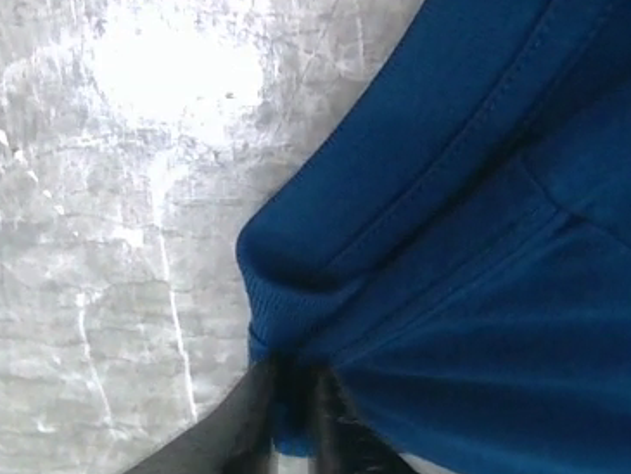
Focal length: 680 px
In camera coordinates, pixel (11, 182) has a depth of 5.4 in.
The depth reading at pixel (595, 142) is 4.5 in.
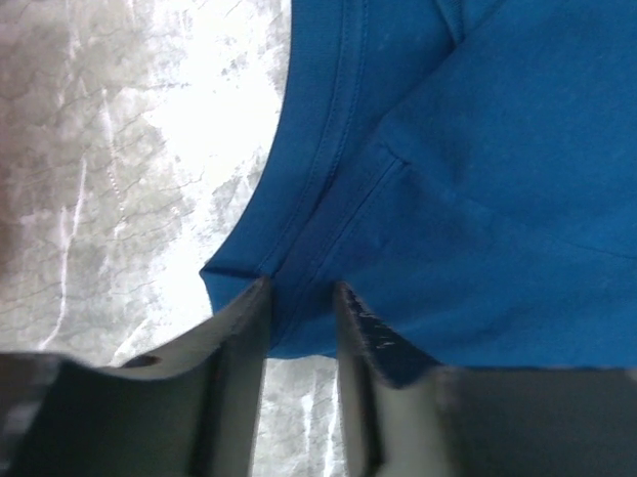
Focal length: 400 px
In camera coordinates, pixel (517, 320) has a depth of 6.7 in.
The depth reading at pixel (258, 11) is 5.6 in.
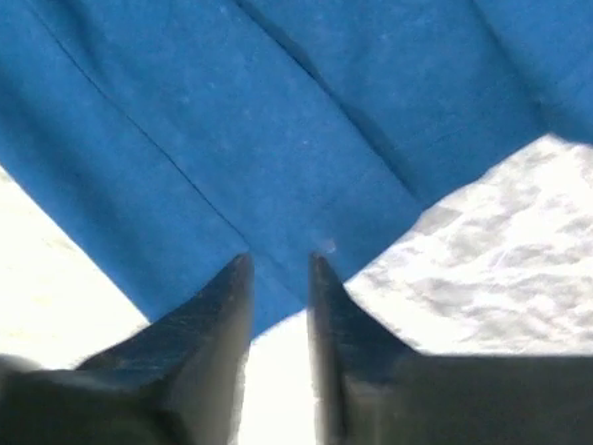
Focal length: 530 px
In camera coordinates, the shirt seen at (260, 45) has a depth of 6.9 in.
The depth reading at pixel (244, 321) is 5.9 in.
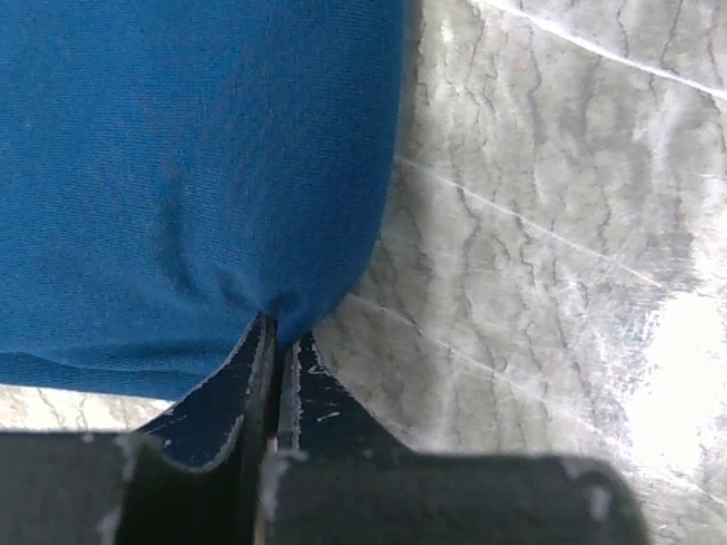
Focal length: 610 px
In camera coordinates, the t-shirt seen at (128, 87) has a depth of 5.7 in.
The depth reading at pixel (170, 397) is 6.2 in.
